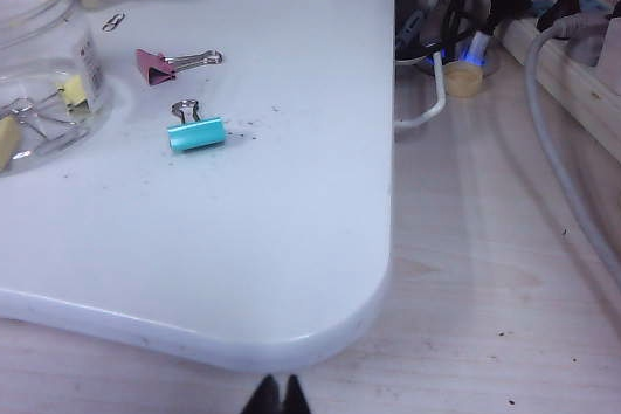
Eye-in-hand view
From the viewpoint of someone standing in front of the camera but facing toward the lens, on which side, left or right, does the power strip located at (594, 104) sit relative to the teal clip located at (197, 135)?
left
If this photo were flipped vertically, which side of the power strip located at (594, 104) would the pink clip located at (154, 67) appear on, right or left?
left
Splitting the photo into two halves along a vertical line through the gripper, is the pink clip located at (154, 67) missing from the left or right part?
right
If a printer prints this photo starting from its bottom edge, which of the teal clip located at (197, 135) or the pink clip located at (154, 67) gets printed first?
the teal clip
